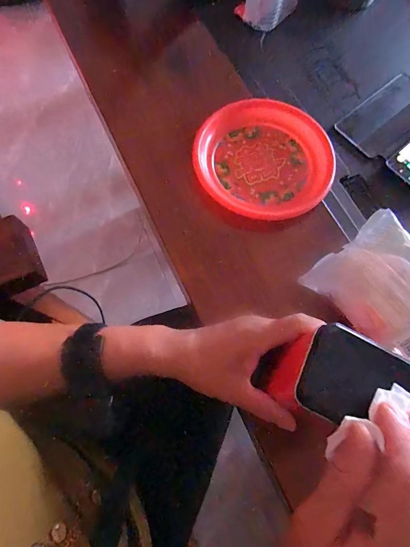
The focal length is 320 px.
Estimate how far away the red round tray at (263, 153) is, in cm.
40.8
